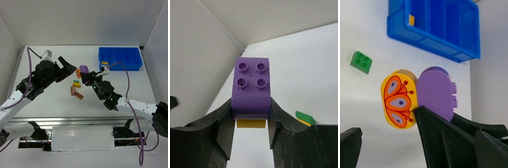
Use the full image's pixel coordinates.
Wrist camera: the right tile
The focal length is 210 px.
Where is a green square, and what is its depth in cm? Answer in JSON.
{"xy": [361, 61], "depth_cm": 46.7}
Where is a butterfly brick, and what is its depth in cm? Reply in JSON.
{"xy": [398, 100], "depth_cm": 22.7}
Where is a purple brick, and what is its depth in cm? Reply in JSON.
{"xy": [436, 92], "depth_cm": 22.1}
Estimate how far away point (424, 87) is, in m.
0.221
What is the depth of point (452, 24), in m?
0.708
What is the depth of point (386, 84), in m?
0.225
